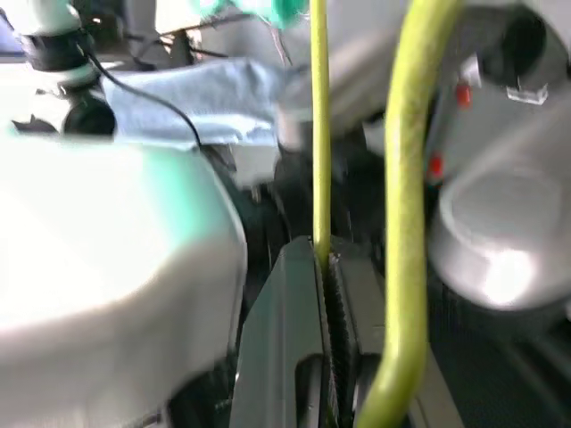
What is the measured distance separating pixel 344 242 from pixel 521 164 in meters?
0.186

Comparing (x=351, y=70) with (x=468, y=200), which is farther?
(x=351, y=70)

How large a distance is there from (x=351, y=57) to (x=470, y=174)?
205 mm

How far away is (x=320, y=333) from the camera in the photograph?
2.45 inches

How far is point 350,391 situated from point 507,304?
190mm

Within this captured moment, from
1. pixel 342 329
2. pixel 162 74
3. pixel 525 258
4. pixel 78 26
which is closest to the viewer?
pixel 342 329

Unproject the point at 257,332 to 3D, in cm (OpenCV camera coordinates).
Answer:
(-0.5, 2.2, 6.6)

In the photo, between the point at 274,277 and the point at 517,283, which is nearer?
the point at 274,277

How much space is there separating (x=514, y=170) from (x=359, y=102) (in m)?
0.184

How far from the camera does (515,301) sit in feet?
0.671

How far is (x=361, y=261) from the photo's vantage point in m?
0.079

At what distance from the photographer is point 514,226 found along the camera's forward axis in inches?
7.91

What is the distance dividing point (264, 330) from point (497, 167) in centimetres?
21.6

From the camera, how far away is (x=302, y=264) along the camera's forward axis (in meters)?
0.077

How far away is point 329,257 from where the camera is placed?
0.280ft

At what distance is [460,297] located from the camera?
22.7 cm

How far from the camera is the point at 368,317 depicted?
0.065 m

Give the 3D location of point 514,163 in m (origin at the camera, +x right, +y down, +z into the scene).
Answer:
(0.144, -0.031, 0.216)

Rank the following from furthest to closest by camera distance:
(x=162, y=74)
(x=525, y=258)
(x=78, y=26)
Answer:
1. (x=162, y=74)
2. (x=78, y=26)
3. (x=525, y=258)

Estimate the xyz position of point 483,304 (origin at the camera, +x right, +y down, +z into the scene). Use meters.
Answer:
(0.125, 0.056, 0.217)

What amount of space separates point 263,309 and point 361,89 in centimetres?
33.8

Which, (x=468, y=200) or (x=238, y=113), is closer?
(x=468, y=200)

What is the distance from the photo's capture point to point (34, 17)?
0.319m
